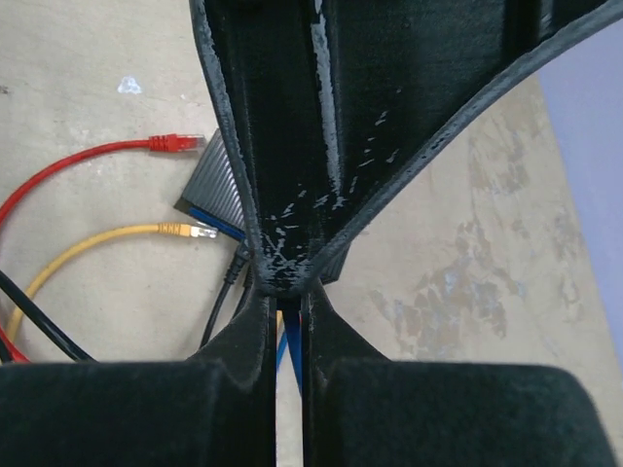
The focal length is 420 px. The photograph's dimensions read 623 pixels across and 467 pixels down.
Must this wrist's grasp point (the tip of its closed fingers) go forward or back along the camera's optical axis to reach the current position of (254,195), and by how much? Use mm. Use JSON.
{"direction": "back", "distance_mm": 47}

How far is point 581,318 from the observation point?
51.0 cm

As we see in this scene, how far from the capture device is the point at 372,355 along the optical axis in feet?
0.26

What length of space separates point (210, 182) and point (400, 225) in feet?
0.64

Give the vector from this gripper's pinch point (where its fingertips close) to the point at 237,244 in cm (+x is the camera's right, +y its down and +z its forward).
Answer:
(-5.2, -1.9, 19.1)

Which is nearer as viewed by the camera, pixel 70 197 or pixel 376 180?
pixel 376 180

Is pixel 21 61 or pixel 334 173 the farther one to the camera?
pixel 21 61

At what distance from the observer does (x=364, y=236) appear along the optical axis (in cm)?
39.7

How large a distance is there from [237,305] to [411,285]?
173 millimetres

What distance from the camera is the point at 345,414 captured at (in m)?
0.03

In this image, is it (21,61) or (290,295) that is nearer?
(290,295)

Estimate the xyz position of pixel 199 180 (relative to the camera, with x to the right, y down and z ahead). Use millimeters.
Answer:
(-83, -39, 309)

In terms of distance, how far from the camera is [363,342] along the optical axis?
88 millimetres

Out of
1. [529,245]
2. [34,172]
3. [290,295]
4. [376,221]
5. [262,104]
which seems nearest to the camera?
[262,104]

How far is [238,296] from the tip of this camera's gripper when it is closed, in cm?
19.2

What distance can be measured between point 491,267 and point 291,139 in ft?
1.38

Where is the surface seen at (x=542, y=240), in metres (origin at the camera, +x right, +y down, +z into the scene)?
(0.274, 0.009, 0.510)

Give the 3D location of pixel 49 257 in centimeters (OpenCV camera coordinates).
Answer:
(-17.8, 1.6, 27.8)

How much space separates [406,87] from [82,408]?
0.261ft

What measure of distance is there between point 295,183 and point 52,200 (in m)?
0.26

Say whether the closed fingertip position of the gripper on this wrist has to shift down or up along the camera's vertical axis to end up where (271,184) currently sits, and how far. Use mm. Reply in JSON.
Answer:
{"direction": "up", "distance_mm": 40}

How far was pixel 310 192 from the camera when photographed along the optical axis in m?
0.10

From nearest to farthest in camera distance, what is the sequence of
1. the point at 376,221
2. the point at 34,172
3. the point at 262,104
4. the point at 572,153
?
the point at 262,104
the point at 34,172
the point at 376,221
the point at 572,153

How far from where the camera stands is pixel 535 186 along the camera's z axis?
526 millimetres

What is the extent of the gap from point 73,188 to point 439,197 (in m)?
0.34

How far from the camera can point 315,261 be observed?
0.11 meters

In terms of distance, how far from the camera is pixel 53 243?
0.28m
